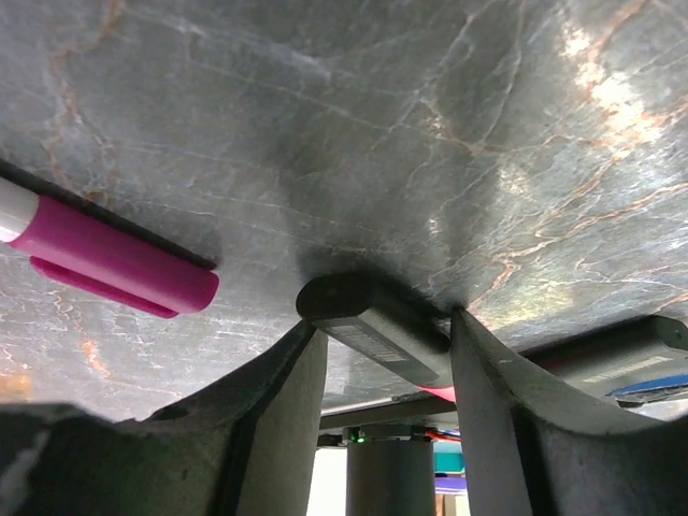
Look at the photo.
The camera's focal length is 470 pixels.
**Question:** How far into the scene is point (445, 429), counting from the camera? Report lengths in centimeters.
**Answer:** approx. 34.1cm

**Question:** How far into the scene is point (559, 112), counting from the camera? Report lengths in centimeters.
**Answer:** approx. 6.6cm

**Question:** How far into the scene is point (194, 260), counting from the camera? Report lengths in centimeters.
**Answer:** approx. 11.6cm

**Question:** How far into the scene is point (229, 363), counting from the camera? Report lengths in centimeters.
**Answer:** approx. 21.0cm

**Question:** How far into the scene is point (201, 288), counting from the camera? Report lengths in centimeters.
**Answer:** approx. 11.4cm

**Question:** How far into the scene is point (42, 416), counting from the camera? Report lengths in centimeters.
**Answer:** approx. 3.7cm

